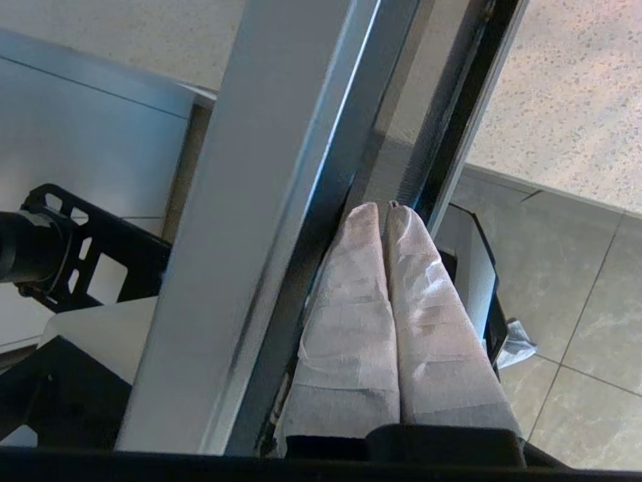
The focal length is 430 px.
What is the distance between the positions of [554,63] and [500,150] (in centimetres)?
7.1

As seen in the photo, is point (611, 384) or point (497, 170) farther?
point (611, 384)

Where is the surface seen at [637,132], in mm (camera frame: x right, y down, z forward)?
(223, -76, 291)

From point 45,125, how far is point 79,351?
70.8 centimetres

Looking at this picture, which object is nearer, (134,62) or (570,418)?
(134,62)

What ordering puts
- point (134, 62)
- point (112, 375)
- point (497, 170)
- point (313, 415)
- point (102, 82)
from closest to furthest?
point (313, 415)
point (112, 375)
point (497, 170)
point (134, 62)
point (102, 82)

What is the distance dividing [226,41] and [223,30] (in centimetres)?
1.1

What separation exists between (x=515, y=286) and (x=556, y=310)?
104 mm

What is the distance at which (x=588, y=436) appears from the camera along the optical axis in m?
0.978

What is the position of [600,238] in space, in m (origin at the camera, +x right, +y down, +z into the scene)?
(0.628, -0.005, 0.933)

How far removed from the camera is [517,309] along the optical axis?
1015mm

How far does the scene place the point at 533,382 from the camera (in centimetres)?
101.6

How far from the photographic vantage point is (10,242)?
44.6cm

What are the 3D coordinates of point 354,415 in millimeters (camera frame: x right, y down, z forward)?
(6, 29, 71)

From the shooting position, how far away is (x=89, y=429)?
23.4 cm

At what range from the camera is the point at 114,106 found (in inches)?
35.32

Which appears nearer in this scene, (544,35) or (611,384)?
(544,35)

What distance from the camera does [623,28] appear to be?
11.34 inches

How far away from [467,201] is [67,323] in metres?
0.944

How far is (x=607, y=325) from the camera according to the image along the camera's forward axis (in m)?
0.940

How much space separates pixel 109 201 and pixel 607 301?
1148 mm

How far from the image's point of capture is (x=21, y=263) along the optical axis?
45.9 centimetres

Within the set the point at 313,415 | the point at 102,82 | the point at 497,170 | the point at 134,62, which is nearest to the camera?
the point at 313,415
